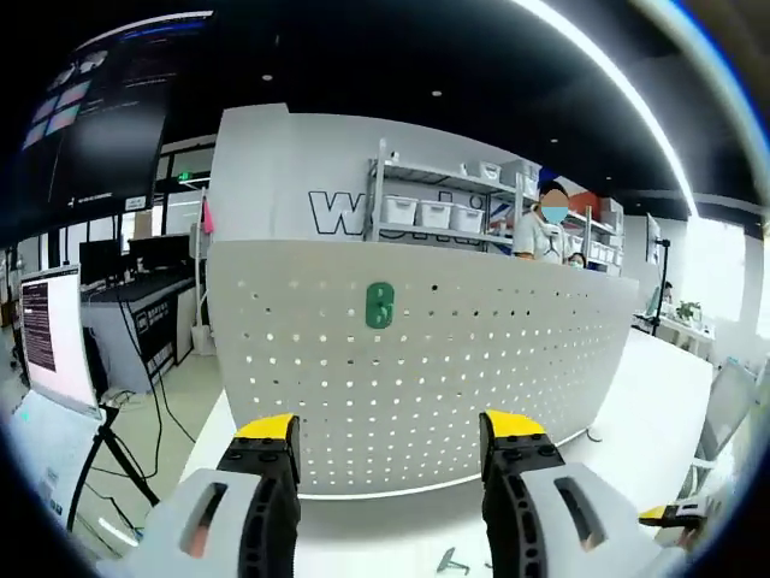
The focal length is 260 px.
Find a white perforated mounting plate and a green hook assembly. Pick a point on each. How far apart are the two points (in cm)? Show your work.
White perforated mounting plate: at (481, 349), depth ≈ 27.1 cm
Green hook assembly: at (380, 305), depth ≈ 23.5 cm
Offset across the image ≈ 12.5 cm
Depth offset = 27.1 - 23.5 = 3.6 cm
Total distance = √(offset across the image² + depth offset²) = √(12.5² + 3.6²) = 13.0 cm
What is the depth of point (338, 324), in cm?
23.2
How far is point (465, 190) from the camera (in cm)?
275.2
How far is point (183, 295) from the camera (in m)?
1.729
